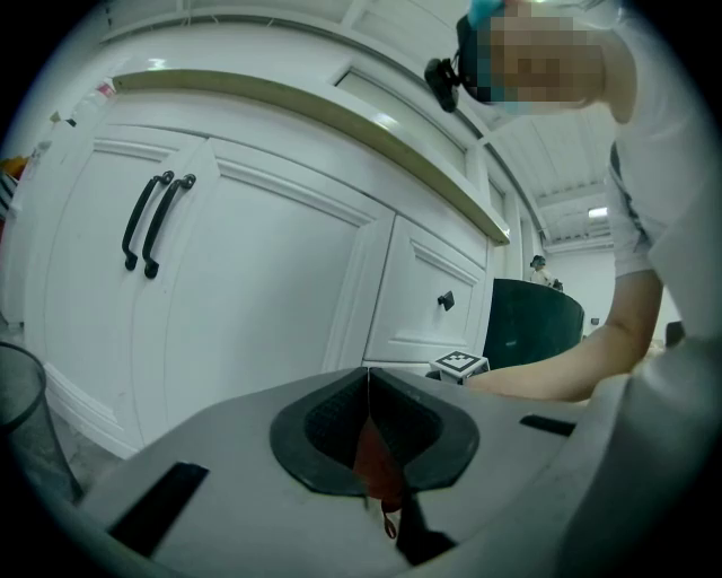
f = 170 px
Is it more than 29 centimetres from the camera to the spot at pixel (342, 268)?
A) No
B) Yes
Answer: A) No
The spot at pixel (490, 290) nearer to the lens than the spot at pixel (346, 358)?
A) Yes
B) No
Answer: B) No
How much farther than the spot at pixel (227, 238) is the spot at pixel (369, 248) from the camera?
A) 13 centimetres
B) 7 centimetres
C) 4 centimetres
D) 2 centimetres
Answer: B) 7 centimetres
If I'm looking through this camera, how far away is the spot at pixel (422, 409)?
A) 13 centimetres
B) 6 centimetres
Answer: B) 6 centimetres
I need the actual distance from the spot at pixel (422, 409) to the spot at pixel (490, 290), not the on-screen one.
A) 75 centimetres
B) 42 centimetres
Answer: B) 42 centimetres
How far away does the spot at pixel (217, 365) sit from the point where this was shot?
A) 14 centimetres
B) 29 centimetres
Answer: A) 14 centimetres
